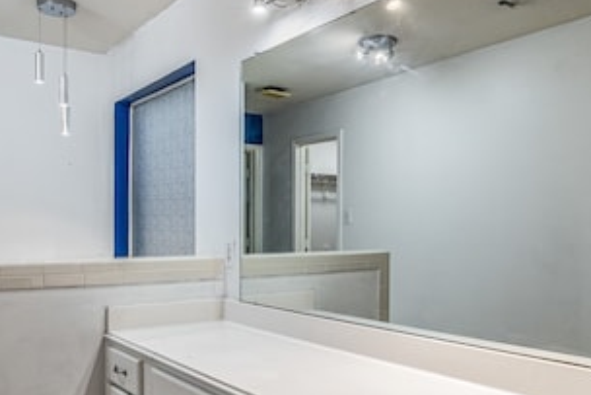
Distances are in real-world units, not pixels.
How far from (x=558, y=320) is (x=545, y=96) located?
57 centimetres

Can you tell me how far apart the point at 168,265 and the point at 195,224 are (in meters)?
0.52

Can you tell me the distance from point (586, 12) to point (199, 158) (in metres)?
1.92

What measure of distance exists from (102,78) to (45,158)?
2.20ft

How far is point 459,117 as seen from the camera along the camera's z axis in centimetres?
176

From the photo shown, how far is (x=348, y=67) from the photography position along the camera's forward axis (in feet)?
6.97

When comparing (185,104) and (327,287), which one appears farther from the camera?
(185,104)

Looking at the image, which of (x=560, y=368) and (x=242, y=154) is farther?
(x=242, y=154)

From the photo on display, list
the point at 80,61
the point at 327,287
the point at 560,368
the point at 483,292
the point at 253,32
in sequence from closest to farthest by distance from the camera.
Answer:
1. the point at 560,368
2. the point at 483,292
3. the point at 327,287
4. the point at 253,32
5. the point at 80,61

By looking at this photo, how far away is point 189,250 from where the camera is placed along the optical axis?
3.16 m

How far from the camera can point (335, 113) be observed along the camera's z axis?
2.18 meters

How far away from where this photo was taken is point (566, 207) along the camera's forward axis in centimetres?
147

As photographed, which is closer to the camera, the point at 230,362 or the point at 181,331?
the point at 230,362

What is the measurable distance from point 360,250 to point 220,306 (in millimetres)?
886

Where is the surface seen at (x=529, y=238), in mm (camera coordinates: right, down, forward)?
(617, 111, 1559)

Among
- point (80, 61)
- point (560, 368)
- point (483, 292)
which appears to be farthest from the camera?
point (80, 61)

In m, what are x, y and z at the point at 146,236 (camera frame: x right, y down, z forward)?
(-0.95, 0.26, 3.77)

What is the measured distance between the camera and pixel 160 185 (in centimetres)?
363

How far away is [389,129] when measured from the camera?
1.97 meters

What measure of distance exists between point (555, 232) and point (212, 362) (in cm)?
106

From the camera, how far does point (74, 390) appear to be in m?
2.26

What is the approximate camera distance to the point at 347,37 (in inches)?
83.4

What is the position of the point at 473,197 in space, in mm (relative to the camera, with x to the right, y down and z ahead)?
(511, 4, 1709)
